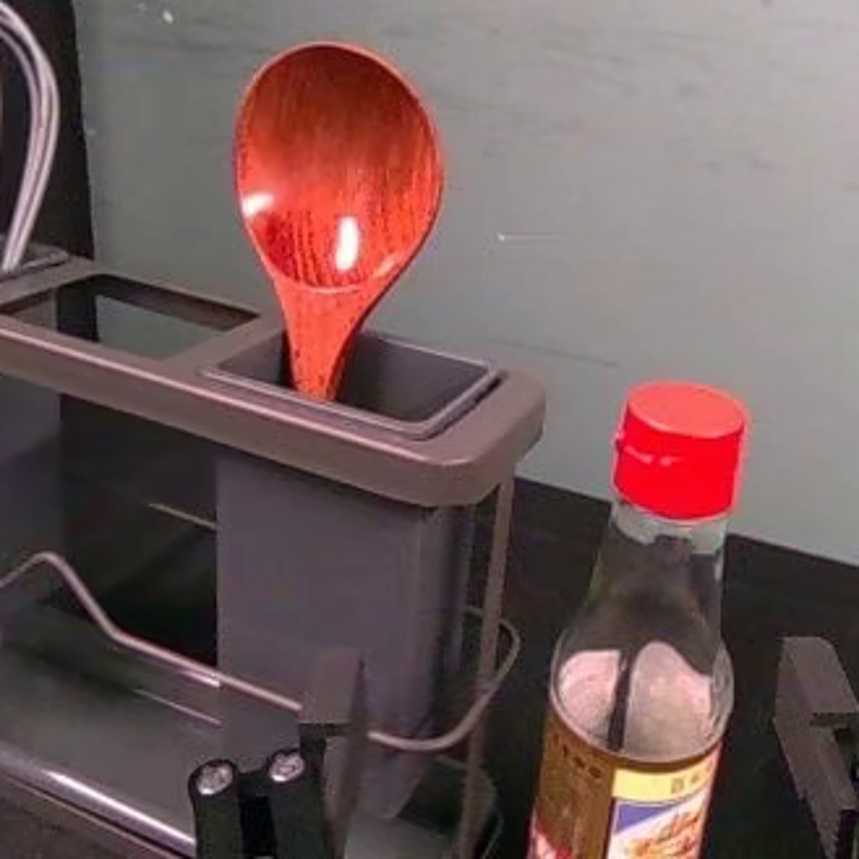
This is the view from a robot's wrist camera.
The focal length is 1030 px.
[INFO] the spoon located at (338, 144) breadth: 52 mm
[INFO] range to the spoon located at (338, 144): 282 mm
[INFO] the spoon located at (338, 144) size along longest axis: 92 mm
